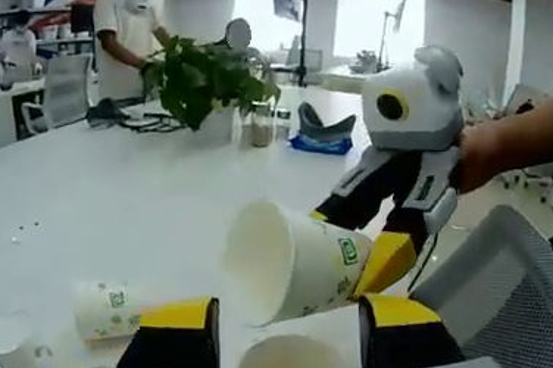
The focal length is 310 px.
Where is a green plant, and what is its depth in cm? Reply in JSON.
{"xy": [197, 78], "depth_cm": 75.5}
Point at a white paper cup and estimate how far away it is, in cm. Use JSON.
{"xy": [296, 264], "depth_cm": 13.9}
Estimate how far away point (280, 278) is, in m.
0.142
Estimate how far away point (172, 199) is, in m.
0.567
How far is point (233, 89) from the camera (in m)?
0.826
